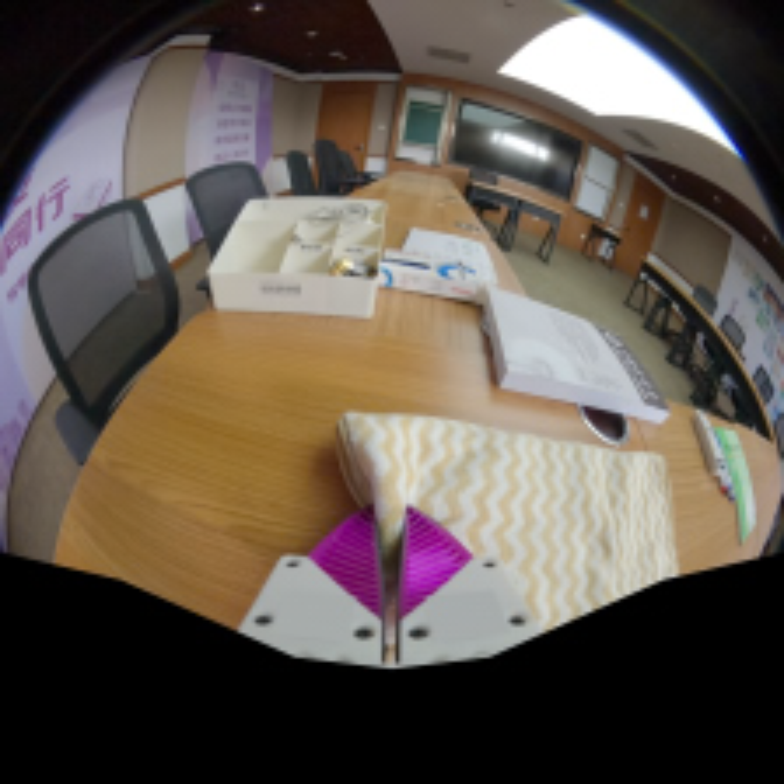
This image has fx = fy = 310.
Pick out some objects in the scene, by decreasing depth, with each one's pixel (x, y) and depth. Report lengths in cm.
black mesh chair: [351, 173]; 237.2 cm
black mesh chair: [327, 155]; 178.4 cm
black mesh chair: [302, 183]; 134.6 cm
black mesh chair: [215, 194]; 81.4 cm
white storage box: [404, 271]; 41.9 cm
white storage box: [274, 257]; 38.9 cm
thick white book: [540, 348]; 33.1 cm
dark round cup: [607, 425]; 28.9 cm

